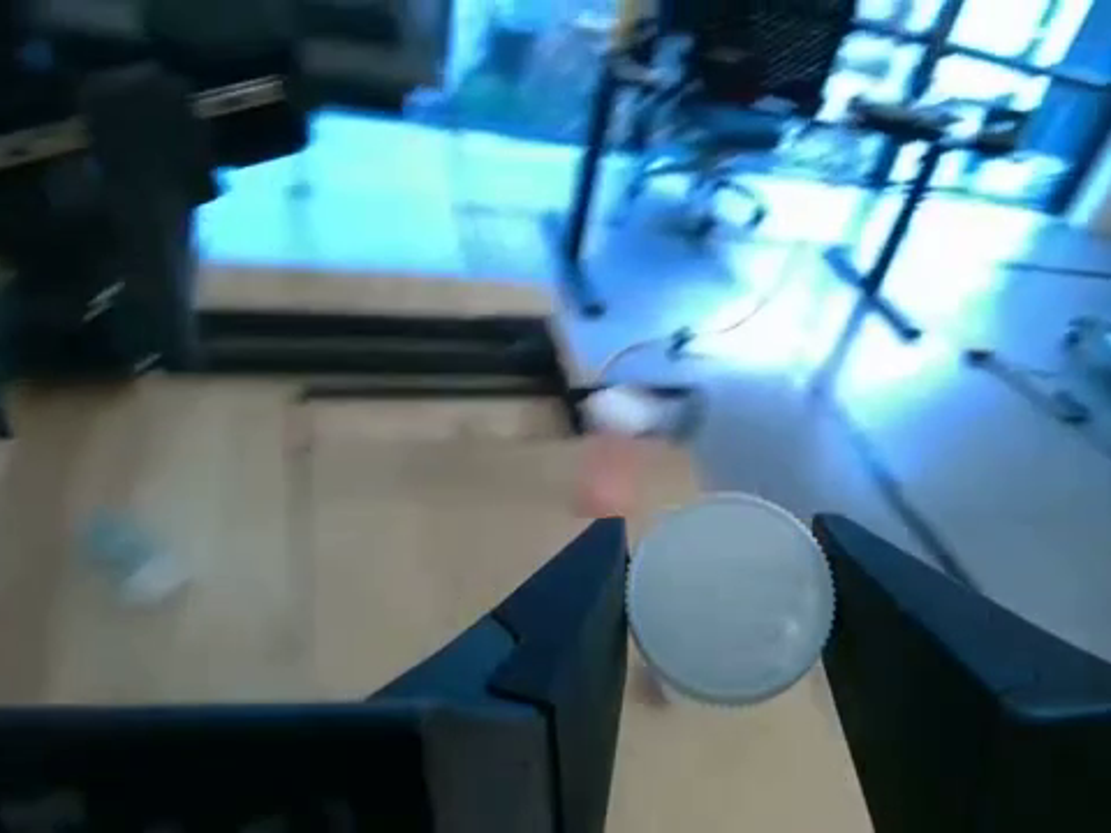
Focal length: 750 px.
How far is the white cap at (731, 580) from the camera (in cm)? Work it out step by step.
Real size ≈ 2.5 cm
Opposite edges: (731, 494), (731, 704)
Size in the image = 704 - 494 = 210 px
Depth = focal length * real size / size in the image = 750 * 2.5 / 210 = 8.9 cm
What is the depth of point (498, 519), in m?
0.344
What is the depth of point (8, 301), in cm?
53.0
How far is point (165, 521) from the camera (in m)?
0.467
